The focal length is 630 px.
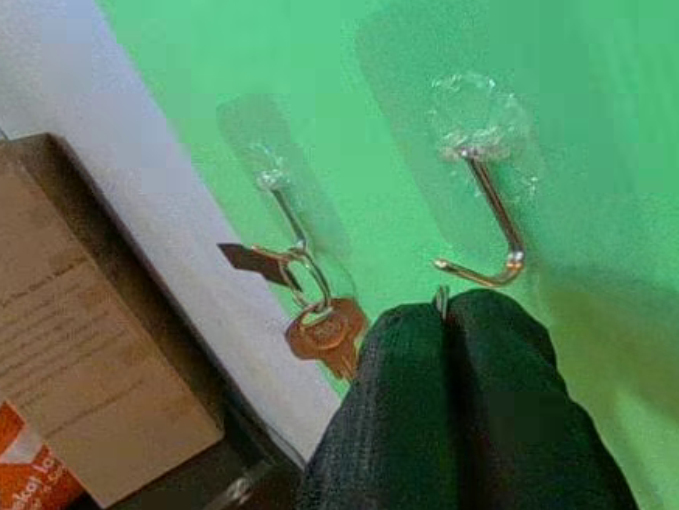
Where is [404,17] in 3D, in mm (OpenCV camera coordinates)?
(11, -39, 102)

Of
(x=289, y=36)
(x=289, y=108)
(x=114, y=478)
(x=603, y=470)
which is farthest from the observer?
(x=114, y=478)

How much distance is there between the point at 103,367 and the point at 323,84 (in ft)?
2.080

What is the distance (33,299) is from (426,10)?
2.192ft

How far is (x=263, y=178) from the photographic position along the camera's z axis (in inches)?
7.92

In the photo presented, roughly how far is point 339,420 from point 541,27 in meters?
0.057

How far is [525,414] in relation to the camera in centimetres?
6.6

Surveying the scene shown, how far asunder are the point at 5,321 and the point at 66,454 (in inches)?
6.52

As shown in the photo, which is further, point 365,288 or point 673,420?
point 365,288

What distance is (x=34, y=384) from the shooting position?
0.697 metres

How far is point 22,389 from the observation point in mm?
698

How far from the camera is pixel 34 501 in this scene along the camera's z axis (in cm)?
75.1

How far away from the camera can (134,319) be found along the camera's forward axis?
68.8 centimetres

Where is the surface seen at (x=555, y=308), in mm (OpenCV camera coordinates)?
(40, 10, 113)

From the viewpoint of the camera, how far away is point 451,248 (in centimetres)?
13.0

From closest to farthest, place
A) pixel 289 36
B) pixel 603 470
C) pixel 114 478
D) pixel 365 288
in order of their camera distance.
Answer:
pixel 603 470, pixel 289 36, pixel 365 288, pixel 114 478

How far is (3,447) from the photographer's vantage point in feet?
2.422

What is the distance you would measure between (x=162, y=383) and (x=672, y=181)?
2.257ft

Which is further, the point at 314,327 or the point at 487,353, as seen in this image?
the point at 314,327

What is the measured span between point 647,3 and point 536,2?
0.015m

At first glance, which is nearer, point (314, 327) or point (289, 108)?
point (289, 108)

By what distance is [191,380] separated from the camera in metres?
0.727

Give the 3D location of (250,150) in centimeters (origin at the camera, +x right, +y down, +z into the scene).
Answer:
(-2.8, -3.3, 20.3)
